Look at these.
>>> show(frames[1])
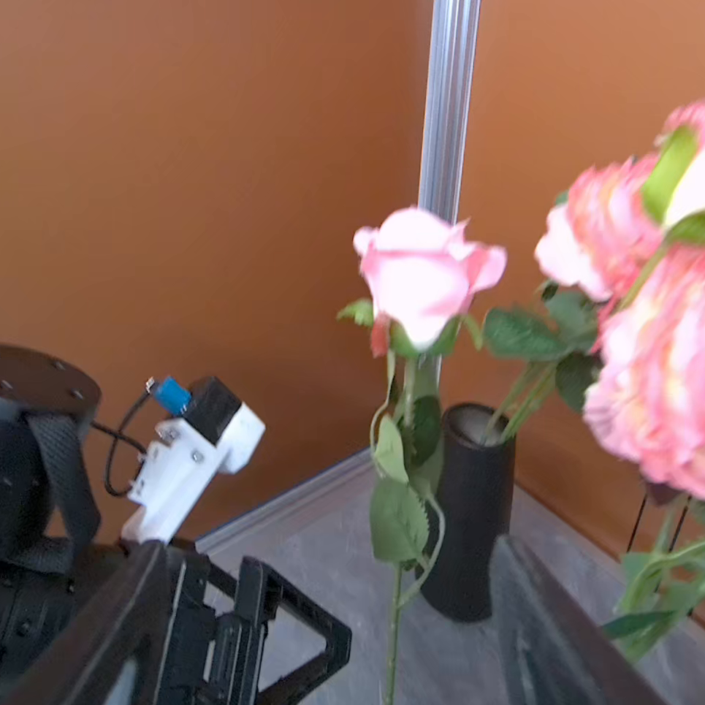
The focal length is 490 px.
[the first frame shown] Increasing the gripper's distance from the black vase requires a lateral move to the left.
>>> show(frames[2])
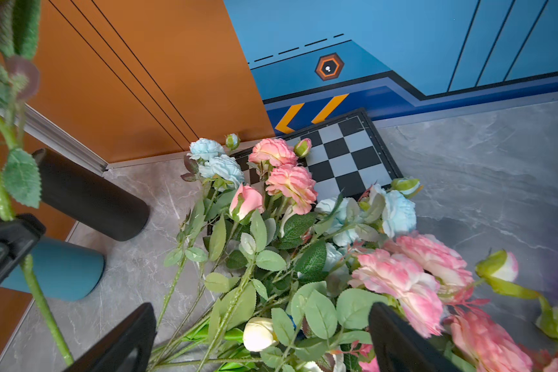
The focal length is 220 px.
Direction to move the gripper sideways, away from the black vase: right.
